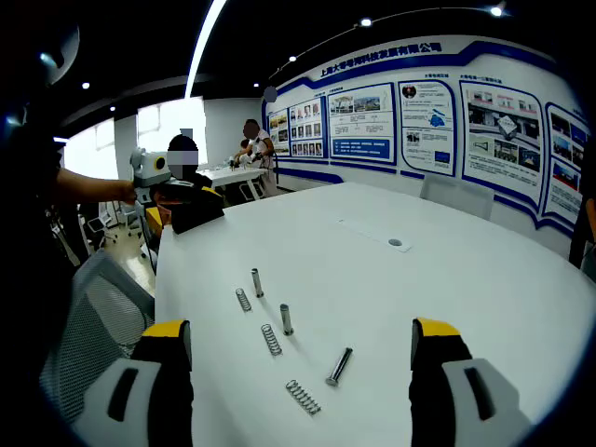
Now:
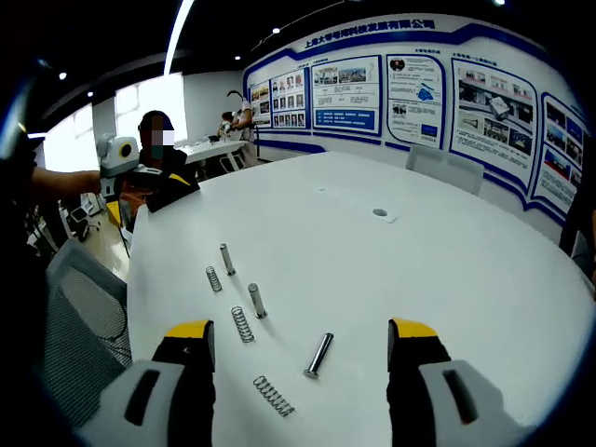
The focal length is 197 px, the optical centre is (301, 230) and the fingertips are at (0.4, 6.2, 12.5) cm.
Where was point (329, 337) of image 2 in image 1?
[348, 351]
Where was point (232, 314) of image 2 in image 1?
[262, 330]
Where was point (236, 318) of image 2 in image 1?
[265, 334]
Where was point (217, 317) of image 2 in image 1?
[246, 332]
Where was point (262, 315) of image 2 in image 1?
[289, 332]
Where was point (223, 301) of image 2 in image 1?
[253, 319]
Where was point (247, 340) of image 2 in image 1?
[275, 353]
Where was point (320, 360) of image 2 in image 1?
[341, 371]
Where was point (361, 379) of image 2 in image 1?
[379, 387]
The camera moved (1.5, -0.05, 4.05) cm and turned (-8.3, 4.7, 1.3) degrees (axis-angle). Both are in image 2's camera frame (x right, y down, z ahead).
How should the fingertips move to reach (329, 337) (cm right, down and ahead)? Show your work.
Same point in image 1: (348, 351)
Lens distortion: too large to triangulate
Depth ≈ 20.6 cm
Right of the camera ≈ 3.3 cm
Down from the camera ≈ 12.6 cm
From the fingertips = (right, down, depth) - fingertips = (3.3, 12.6, 20.6) - (0.4, 6.2, 12.5) = (2.9, 6.4, 8.1) cm
Would closing now pinch that exact spot? no
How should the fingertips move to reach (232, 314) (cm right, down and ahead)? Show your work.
Same point in image 1: (262, 330)
Lens distortion: too large to triangulate
Depth ≈ 23.7 cm
Right of the camera ≈ -9.3 cm
Down from the camera ≈ 11.3 cm
From the fingertips = (right, down, depth) - fingertips = (-9.3, 11.3, 23.7) - (0.4, 6.2, 12.5) = (-9.7, 5.1, 11.2) cm
Would closing now pinch that exact spot? no
